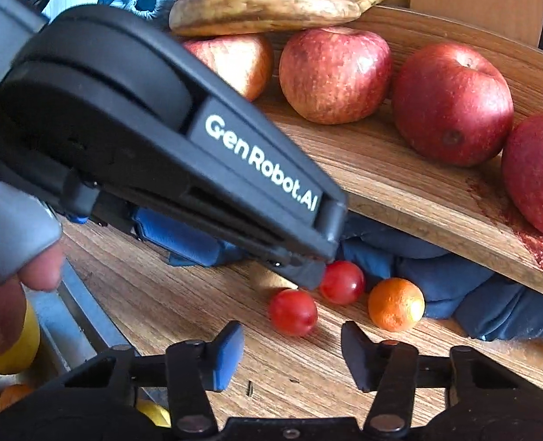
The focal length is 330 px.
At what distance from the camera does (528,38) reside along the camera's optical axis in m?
0.13

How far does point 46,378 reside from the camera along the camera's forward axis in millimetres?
155

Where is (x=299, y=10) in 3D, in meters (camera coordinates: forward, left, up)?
(0.144, -0.012, 0.108)

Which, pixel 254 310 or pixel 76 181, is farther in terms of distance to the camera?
pixel 254 310

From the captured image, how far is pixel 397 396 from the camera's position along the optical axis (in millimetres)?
62

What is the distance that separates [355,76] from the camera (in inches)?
6.05

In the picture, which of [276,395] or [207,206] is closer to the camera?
[207,206]

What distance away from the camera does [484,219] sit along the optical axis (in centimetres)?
13.0

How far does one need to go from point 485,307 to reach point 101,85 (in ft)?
0.61

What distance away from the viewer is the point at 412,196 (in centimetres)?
14.4

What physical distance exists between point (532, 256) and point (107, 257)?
26.4 cm

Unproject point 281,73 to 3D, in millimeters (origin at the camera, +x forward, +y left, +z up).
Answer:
(179, -5, 86)

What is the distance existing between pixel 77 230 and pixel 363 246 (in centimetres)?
22.9

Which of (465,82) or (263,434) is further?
(465,82)

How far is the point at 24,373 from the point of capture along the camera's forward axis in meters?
0.16

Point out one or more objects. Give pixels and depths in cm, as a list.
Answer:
- small orange [396,304]: 15.3 cm
- worktop [156,299]: 19.5 cm

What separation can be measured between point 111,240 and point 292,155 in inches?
8.32

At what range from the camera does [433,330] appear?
16.3 centimetres
